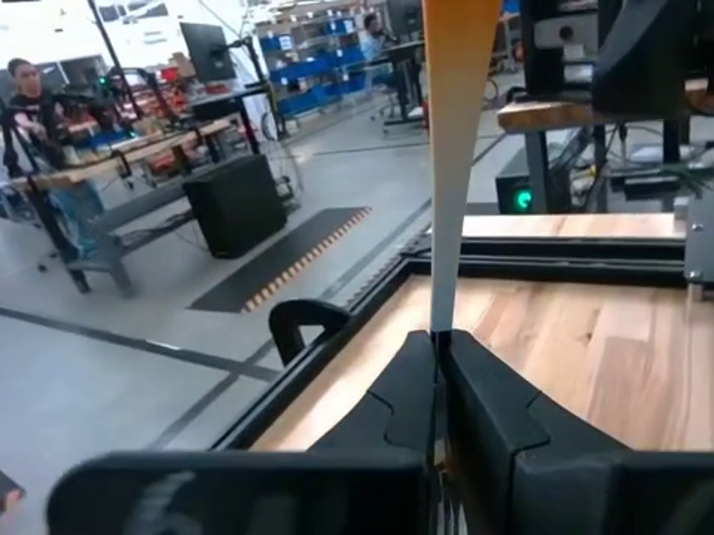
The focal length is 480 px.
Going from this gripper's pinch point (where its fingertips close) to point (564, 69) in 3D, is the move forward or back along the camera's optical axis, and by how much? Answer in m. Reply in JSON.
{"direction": "forward", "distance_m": 0.089}

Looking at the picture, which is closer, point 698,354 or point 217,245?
point 698,354

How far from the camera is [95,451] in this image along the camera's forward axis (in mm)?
1840

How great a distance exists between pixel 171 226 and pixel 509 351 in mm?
3302

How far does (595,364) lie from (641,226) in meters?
0.256

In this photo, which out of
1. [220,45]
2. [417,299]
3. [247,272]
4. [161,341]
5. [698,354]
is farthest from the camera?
[220,45]

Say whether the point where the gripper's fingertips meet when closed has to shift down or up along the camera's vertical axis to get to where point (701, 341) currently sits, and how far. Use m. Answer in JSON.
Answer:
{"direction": "down", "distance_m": 0.040}

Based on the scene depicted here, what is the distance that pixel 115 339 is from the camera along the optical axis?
8.747 ft

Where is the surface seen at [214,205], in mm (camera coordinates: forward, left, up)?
(3151, 892, 392)

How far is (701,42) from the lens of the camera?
149 millimetres

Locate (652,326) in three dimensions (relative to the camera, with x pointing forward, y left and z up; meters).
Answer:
(0.398, -0.259, -0.052)

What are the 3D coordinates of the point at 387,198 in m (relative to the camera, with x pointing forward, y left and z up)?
(3.632, -0.238, 0.520)

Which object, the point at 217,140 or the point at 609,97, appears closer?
the point at 609,97

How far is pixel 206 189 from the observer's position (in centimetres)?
312.7

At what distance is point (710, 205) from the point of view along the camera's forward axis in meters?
0.511

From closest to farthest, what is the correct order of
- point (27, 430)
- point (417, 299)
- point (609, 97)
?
point (609, 97), point (417, 299), point (27, 430)

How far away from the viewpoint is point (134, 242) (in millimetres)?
3280

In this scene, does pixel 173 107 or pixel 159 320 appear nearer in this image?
pixel 159 320

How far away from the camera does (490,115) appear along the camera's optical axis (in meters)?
5.050

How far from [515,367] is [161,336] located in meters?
2.446

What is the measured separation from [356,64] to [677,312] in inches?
217.94

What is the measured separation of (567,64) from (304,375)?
0.353 metres

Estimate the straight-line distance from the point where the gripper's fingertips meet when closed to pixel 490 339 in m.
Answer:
0.357

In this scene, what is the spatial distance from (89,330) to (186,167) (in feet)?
4.797

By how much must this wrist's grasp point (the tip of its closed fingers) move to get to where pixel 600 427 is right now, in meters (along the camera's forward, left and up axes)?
(0.215, -0.151, -0.093)

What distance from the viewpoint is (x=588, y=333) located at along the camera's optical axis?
1.355 ft

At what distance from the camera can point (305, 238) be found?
3307 millimetres
